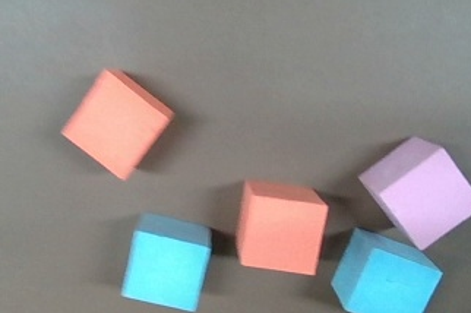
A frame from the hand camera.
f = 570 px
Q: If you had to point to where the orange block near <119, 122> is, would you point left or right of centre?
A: left
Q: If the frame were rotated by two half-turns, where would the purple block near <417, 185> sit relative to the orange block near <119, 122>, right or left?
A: right
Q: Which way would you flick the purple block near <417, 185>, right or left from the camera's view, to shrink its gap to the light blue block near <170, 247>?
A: left
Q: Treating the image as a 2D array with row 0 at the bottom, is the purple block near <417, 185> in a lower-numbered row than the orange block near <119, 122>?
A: yes
